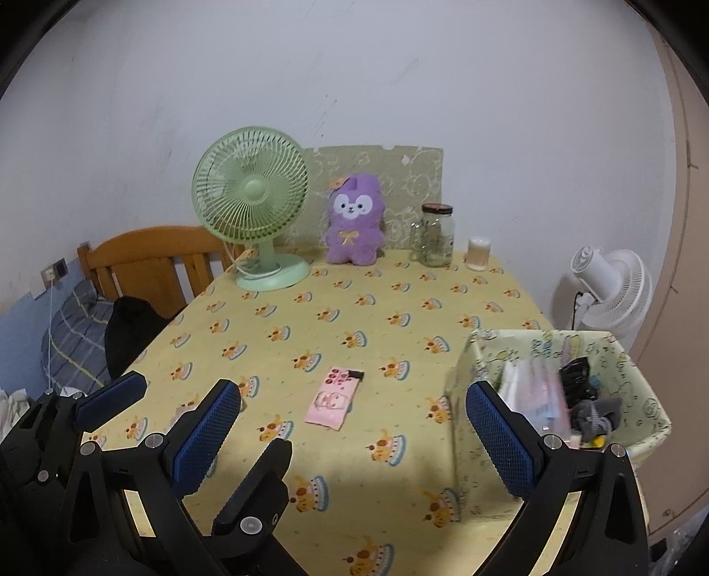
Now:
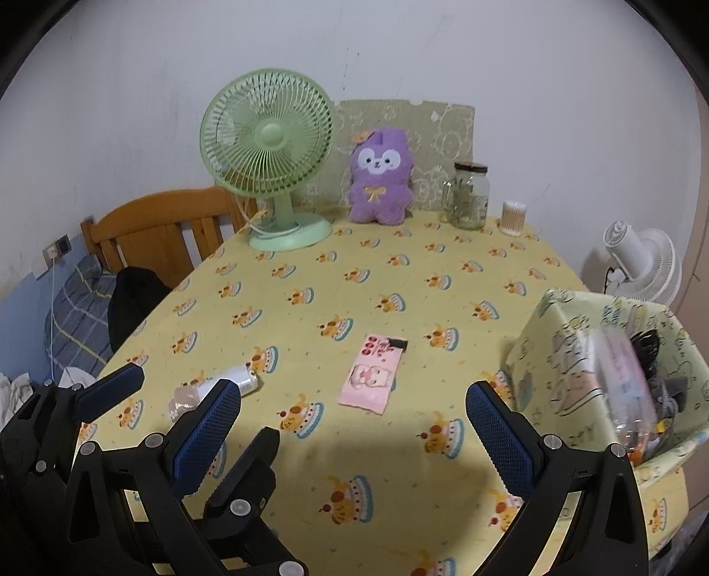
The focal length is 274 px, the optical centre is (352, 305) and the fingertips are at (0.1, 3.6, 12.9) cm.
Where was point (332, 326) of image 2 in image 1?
[304, 360]
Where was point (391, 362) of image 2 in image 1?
[348, 389]
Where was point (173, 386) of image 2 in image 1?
[174, 406]
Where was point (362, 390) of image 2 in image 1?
[323, 411]
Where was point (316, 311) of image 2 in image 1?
[291, 346]
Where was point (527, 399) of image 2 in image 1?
[457, 421]
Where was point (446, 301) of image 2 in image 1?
[403, 337]
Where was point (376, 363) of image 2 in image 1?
[336, 390]
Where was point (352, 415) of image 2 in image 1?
[315, 430]
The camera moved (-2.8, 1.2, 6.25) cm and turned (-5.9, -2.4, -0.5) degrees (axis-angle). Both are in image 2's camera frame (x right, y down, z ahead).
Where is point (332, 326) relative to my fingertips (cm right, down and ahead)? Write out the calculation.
Match in image 1: (304, 360)
Lens distortion: too large to triangulate
Depth by eye ≈ 30.5 cm
Right of the camera = (x - centre x) * depth / focal length = (332 - 352) * 30.5 / 274 = -2.2 cm
Down from the camera = (y - centre y) * depth / focal length = (326 - 305) * 30.5 / 274 = 2.3 cm
Offset = (right, down, depth) - fingertips = (-2.2, 2.3, 30.5) - (0.1, 3.6, 12.9) = (-2.3, -1.3, 17.6) cm
Is that point where the fingertips would close? no
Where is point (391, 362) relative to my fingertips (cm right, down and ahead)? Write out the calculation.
Match in image 1: (348, 389)
Lens distortion: small
Corrected for the turn = (348, 389) rotated by (5.9, 2.4, 0.5) degrees = (359, 359)
Shift in x = 359 - 391 = -32 px
Pixels from centre = 359 - 352 = 7 px
Depth = (focal length * move right - pixels from centre * move ahead) / shift = (274 * (-2.8) - 7 * 6.25) / (-32) = (-767.2 - 43.75) / (-32) = -810.95 / (-32) = 25.3 cm
Right of the camera = (x - centre x) * depth / focal length = (391 - 352) * 25.3 / 274 = 3.6 cm
Down from the camera = (y - centre y) * depth / focal length = (362 - 305) * 25.3 / 274 = 5.3 cm
Offset = (right, down, depth) - fingertips = (3.6, 5.3, 25.3) - (0.1, 3.6, 12.9) = (3.5, 1.7, 12.4) cm
Is that point where the fingertips would close? no
